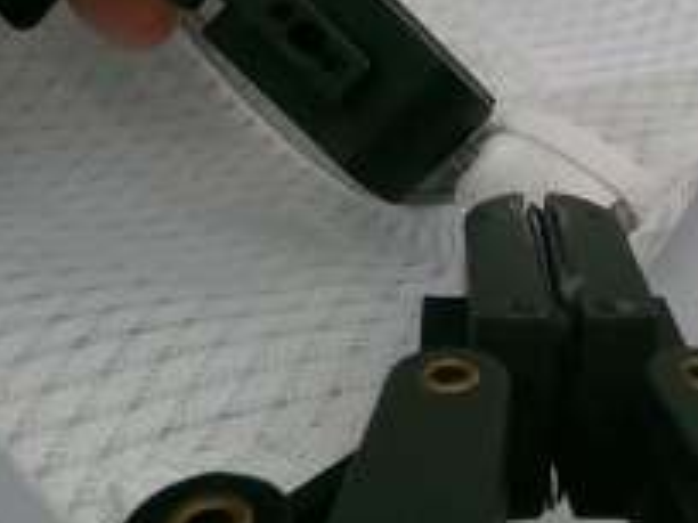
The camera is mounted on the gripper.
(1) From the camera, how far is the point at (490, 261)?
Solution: About 8.8 cm.
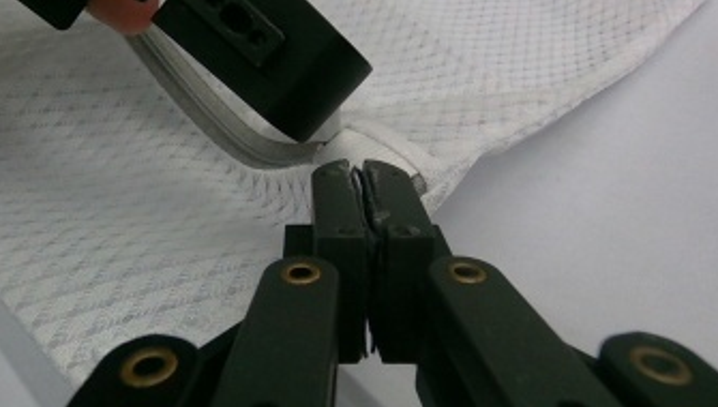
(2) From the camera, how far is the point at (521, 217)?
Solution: About 16.7 cm.
